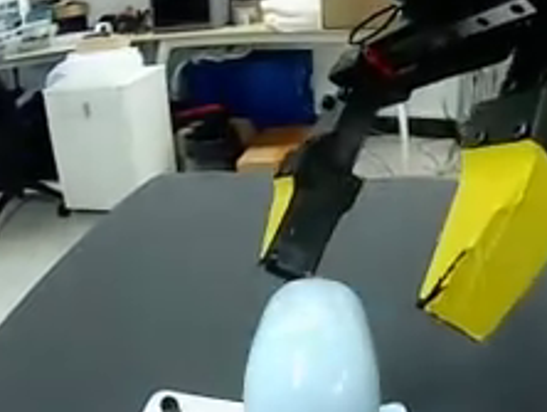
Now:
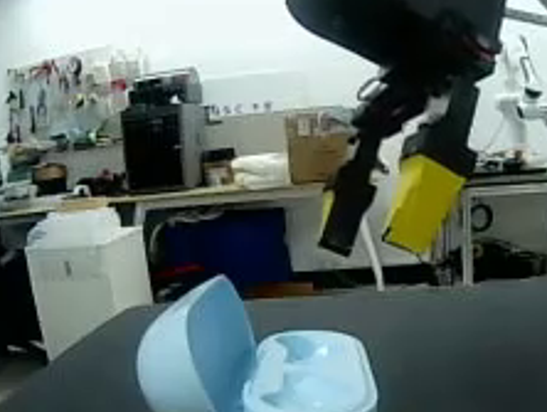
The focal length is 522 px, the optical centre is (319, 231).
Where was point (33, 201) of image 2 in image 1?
[53, 40]
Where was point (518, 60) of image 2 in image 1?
out of view
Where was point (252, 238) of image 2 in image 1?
[277, 78]
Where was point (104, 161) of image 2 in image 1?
out of view
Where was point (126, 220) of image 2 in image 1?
[149, 59]
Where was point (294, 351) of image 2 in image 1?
moved
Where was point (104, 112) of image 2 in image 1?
out of view
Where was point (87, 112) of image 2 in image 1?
out of view
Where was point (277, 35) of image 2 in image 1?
out of view
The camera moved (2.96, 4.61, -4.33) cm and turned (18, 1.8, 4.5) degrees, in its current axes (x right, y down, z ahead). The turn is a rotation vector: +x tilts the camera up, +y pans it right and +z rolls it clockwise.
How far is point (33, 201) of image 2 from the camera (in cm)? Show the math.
Match in image 1: (53, 40)
Lens distortion: too large to triangulate
Depth ≈ 291.2 cm
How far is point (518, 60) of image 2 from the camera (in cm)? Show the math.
Match in image 1: out of view, so can't triangulate
Depth ≈ 254.7 cm
